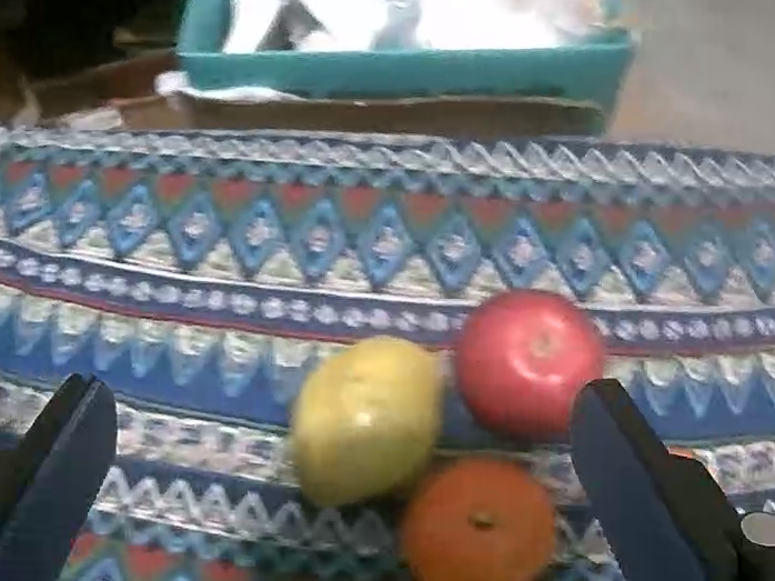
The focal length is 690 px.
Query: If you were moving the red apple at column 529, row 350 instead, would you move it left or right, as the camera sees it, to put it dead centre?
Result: Left.
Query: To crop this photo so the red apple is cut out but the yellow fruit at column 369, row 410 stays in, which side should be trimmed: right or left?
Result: Right.
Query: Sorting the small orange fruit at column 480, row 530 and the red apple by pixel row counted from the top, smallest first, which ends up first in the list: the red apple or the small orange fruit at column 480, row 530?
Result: The red apple.
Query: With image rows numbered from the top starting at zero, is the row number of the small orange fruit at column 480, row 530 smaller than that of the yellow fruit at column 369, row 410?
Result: No.
